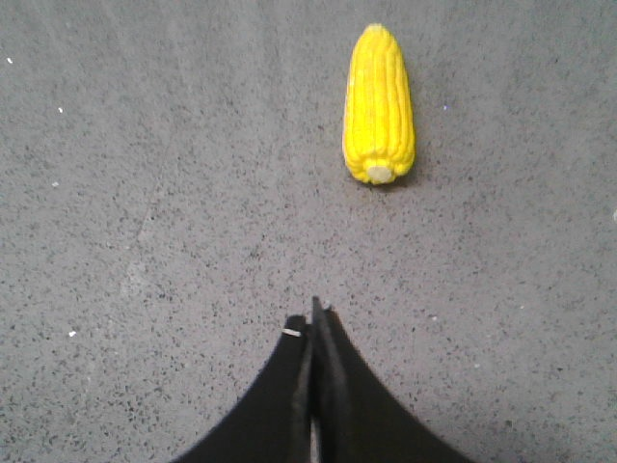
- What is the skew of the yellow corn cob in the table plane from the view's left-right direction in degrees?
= 86
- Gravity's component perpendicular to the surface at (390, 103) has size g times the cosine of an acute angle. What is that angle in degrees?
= 9
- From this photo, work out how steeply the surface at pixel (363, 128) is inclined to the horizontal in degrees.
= 24
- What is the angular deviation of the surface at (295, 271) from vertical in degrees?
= 90
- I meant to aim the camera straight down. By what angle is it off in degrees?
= 36
